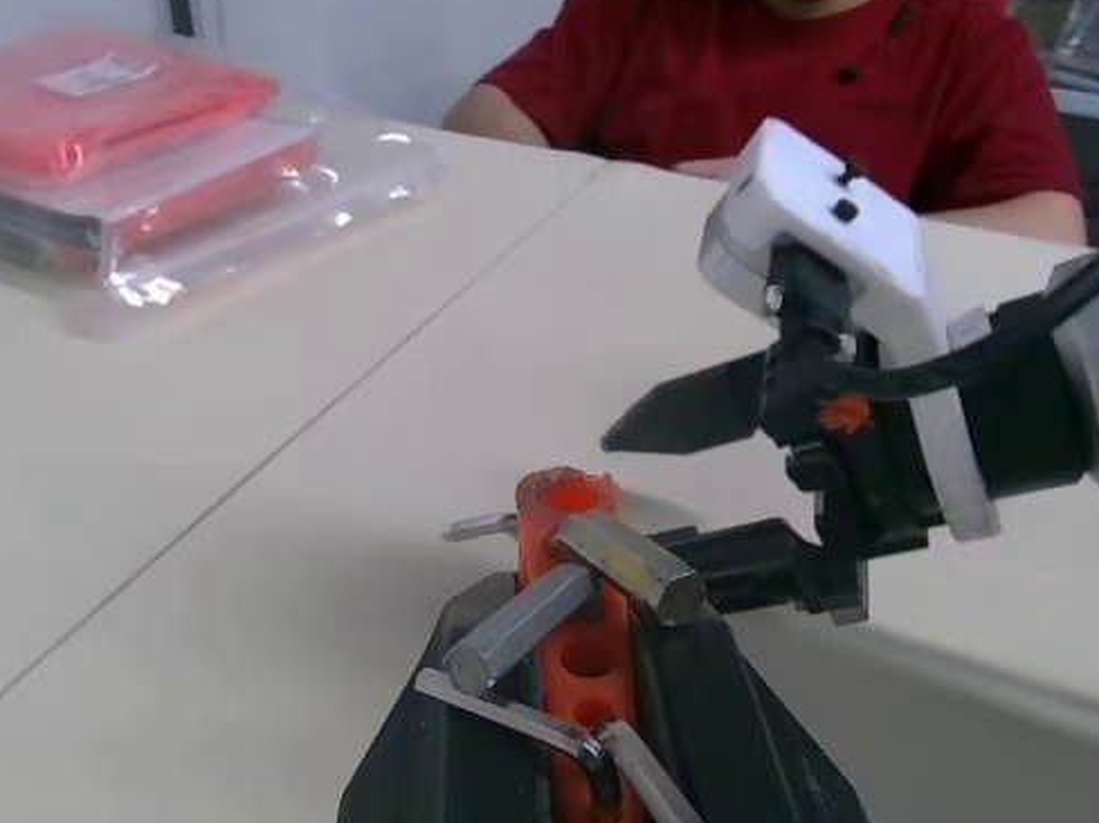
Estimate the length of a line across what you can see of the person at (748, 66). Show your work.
True size ≈ 50.6 cm
Edges: (543, 29), (1060, 124)
Apparent size = √((1060 − 543)² + (124 − 29)²) = 526 px
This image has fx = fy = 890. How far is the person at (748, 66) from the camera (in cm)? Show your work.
Distance from the camera = focal length × true size / apparent size = 890 × 50.6 / 526 = 85.6 cm
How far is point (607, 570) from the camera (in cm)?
8.0
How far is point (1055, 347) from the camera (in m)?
0.183
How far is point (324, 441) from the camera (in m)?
0.336
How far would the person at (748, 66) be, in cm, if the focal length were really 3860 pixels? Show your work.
Distance from the camera = focal length × true size / apparent size = 3860 × 50.6 / 526 = 371.3 cm
